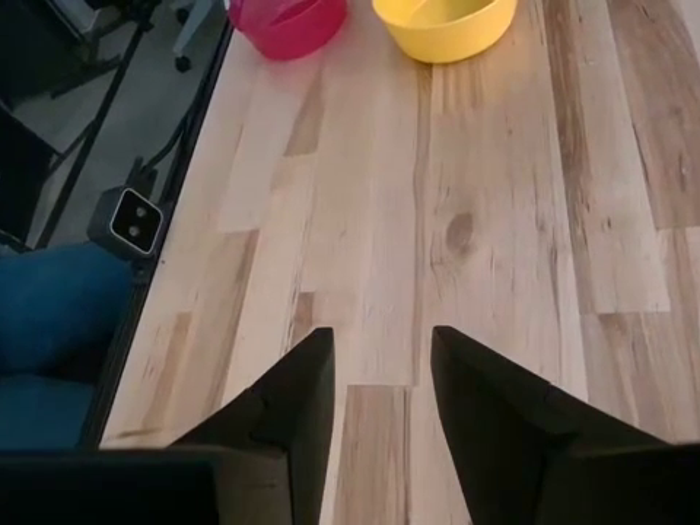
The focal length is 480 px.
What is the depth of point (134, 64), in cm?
250.3
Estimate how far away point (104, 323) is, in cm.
81.9
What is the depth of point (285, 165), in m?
0.401
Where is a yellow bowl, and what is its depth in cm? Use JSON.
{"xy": [444, 29], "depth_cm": 36.3}
